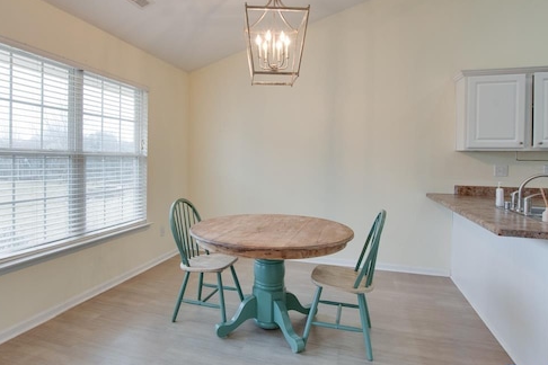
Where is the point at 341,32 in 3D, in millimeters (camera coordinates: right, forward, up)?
(759, 3840, 1734)

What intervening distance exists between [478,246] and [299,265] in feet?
5.94

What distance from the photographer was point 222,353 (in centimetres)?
214

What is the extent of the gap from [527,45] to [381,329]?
10.0 ft

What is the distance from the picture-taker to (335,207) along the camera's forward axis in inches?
158

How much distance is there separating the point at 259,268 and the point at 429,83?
8.89ft

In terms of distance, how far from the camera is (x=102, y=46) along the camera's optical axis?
2.84 meters

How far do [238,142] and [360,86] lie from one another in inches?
62.8

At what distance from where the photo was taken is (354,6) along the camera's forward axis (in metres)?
3.78

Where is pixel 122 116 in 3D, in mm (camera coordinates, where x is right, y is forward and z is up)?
(-1534, 3231, 667)

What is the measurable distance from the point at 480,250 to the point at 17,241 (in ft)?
11.6

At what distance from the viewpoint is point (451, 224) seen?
3.74 meters

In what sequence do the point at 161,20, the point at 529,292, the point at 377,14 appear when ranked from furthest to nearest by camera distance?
the point at 377,14 → the point at 161,20 → the point at 529,292

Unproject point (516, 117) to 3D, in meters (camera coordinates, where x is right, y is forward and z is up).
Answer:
(2.17, 3.18, 0.59)

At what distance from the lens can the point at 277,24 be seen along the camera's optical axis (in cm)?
358

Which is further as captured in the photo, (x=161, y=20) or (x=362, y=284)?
(x=161, y=20)

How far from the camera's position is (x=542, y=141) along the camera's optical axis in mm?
3164

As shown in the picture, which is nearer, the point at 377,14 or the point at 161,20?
the point at 161,20

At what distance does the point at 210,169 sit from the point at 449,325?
9.89 feet

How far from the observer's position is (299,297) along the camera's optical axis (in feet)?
9.96

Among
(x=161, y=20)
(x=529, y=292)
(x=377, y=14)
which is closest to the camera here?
(x=529, y=292)

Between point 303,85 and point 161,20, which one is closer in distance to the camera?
point 161,20

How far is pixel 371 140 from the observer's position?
12.6ft
